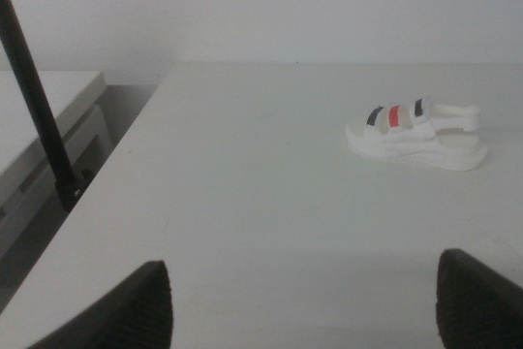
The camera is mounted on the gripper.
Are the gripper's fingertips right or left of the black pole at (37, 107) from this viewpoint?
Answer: right
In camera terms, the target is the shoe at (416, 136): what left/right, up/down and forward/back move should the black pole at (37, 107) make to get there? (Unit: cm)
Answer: right: 35.8, down: 2.7 and back: 0.0
